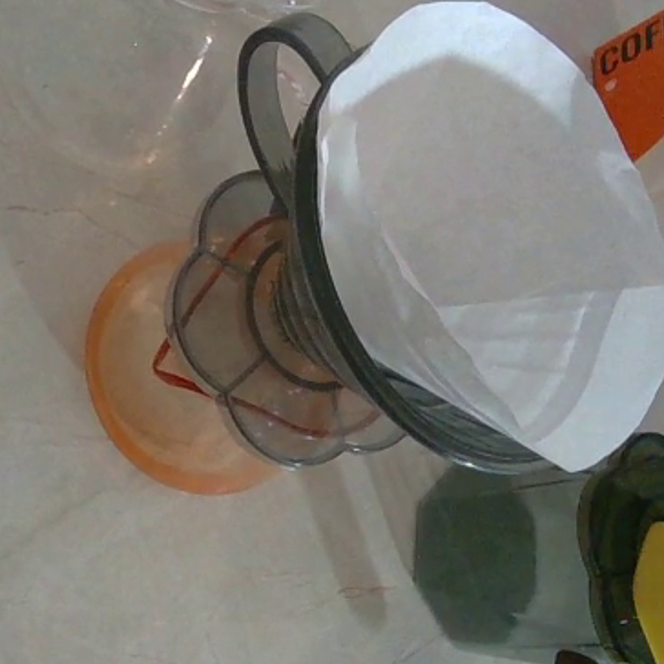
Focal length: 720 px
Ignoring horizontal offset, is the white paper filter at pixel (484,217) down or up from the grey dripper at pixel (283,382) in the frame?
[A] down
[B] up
[B]
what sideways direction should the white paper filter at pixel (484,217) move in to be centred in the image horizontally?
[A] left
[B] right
[A]
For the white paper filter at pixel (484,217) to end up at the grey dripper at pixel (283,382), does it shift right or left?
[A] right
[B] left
[B]
